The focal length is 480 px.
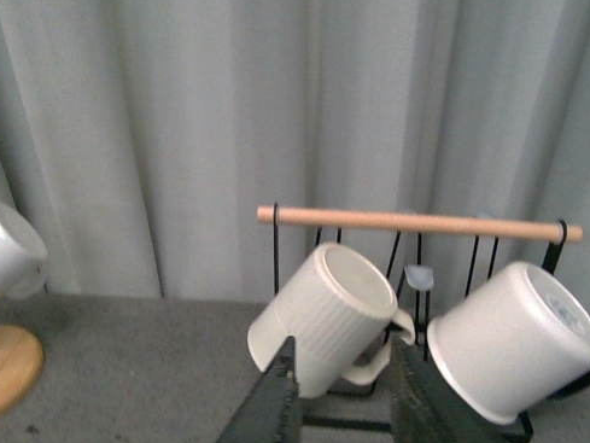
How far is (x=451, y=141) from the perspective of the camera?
499mm

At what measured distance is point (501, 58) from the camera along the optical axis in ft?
1.43

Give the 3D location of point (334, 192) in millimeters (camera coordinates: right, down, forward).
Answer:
(42, -30, 509)

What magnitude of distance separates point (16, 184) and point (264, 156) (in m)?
0.28

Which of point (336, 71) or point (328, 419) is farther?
point (336, 71)

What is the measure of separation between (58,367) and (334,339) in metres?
0.30

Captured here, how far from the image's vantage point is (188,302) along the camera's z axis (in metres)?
0.56

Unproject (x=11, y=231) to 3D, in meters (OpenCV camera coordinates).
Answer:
(-0.234, 0.008, 0.394)

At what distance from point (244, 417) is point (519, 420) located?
42.4 cm

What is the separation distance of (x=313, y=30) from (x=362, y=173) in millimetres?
141

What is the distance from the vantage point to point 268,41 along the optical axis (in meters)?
0.41

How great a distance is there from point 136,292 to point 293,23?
348 mm

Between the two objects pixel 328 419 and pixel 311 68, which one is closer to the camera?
pixel 328 419

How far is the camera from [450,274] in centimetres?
45.8

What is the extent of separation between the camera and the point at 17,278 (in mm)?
400

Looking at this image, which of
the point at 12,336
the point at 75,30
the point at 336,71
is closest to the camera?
the point at 75,30

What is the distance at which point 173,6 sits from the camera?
403 millimetres

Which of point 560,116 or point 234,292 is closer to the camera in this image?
point 560,116

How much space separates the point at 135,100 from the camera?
46.3 centimetres

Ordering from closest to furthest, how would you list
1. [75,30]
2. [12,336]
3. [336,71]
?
[75,30] → [336,71] → [12,336]

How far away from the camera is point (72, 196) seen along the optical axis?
0.49m

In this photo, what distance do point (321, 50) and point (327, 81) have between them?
2.9 cm

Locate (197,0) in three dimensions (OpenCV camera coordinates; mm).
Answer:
(-79, -179, 394)
